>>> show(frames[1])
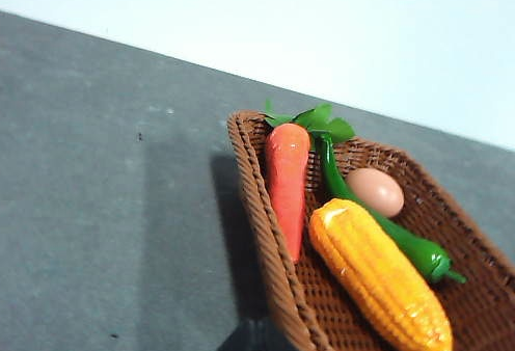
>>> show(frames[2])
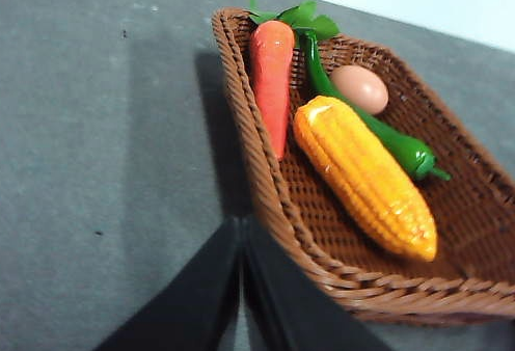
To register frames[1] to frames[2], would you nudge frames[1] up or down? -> Up
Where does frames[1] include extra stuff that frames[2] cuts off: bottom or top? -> Top
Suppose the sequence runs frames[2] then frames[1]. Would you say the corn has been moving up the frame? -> No
